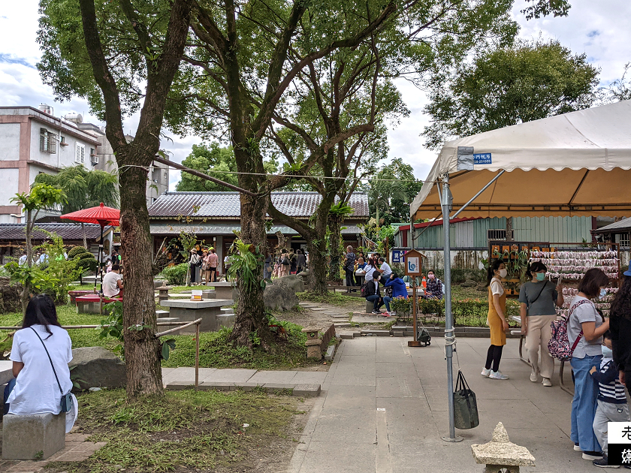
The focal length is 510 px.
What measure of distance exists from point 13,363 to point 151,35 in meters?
7.95

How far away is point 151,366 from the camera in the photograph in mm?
5627

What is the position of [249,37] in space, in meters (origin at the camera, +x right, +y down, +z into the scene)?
(-1.84, -5.57, 14.21)

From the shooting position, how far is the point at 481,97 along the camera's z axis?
68.2ft

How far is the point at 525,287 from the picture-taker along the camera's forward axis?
7.28m

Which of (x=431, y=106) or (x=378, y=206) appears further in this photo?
(x=378, y=206)

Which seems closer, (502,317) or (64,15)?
(502,317)

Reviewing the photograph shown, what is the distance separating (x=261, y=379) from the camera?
7653 millimetres

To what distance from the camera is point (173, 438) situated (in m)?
5.01

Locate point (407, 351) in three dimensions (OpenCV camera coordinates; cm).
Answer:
(184, 230, 1022)

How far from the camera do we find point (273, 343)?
9.21m

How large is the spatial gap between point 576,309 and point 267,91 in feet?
21.4

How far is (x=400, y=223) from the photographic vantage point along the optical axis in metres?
41.2

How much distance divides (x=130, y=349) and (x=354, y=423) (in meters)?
2.60

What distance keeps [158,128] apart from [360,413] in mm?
4127

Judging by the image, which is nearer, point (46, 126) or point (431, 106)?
point (431, 106)

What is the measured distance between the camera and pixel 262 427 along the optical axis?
5625mm

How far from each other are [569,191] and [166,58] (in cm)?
697

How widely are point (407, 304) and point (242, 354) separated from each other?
5568mm

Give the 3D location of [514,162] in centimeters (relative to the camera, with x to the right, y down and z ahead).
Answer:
(209, -78, 529)

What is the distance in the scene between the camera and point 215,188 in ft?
141

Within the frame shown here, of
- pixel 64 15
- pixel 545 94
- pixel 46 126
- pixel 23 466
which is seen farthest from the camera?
pixel 46 126

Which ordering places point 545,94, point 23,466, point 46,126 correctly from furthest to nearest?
point 46,126, point 545,94, point 23,466
